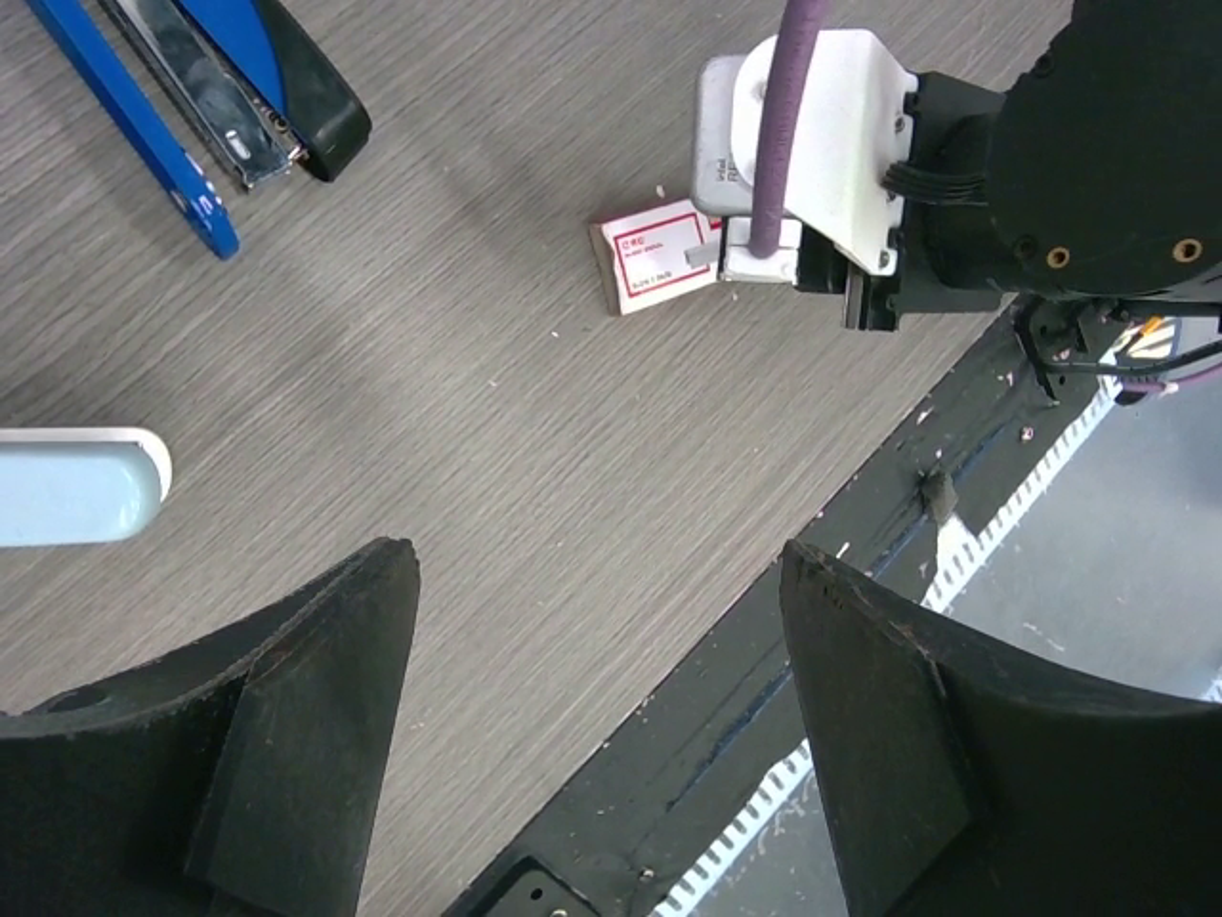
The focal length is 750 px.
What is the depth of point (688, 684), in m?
0.390
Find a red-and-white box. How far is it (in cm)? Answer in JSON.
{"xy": [642, 249], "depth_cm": 32.0}
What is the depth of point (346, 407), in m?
0.288
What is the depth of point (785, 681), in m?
0.419
